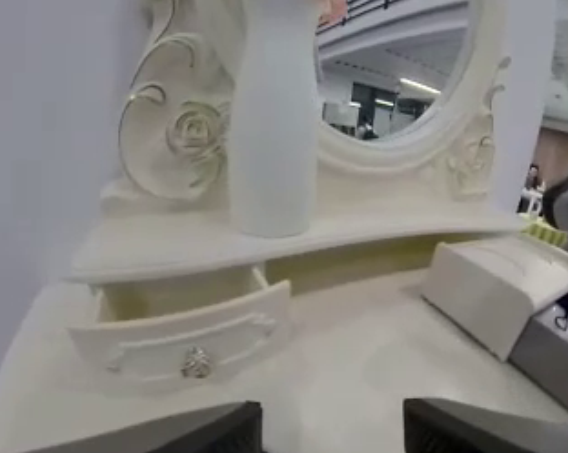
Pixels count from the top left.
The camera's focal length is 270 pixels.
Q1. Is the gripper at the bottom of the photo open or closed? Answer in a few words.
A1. It is open.

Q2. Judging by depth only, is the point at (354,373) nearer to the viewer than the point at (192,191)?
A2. Yes

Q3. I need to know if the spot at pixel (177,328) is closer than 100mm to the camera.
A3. No

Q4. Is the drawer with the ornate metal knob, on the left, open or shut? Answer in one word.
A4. Open

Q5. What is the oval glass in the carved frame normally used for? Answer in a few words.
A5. Looking at your reflection

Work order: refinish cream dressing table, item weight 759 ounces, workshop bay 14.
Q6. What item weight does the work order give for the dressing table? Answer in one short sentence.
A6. The work order gives an item weight of 759 ounces.

